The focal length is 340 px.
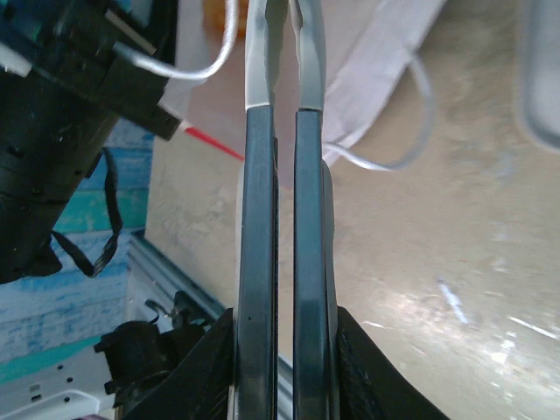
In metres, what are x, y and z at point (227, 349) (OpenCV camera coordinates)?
(-0.012, 0.031, 0.076)

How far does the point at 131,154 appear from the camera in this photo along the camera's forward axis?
0.652 metres

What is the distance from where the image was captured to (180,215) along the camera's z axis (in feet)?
1.805

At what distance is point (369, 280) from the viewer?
30.9 centimetres

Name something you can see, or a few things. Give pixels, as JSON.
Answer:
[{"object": "white cord handle", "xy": [427, 110]}]

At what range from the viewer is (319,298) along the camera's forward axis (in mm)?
77

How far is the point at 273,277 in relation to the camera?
0.080 m

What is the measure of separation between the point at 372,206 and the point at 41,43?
0.255 m

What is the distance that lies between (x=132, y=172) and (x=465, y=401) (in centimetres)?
62.9

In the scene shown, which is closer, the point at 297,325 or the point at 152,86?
the point at 297,325

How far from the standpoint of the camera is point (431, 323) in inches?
10.64

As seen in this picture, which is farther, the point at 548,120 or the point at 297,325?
the point at 548,120

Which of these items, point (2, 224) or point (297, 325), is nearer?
point (297, 325)

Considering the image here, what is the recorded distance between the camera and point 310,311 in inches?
3.02

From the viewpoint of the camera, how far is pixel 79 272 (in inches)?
25.74

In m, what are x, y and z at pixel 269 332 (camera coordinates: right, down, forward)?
(-0.002, 0.028, 0.076)

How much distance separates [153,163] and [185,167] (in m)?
0.111

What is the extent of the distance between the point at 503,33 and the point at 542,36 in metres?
0.024
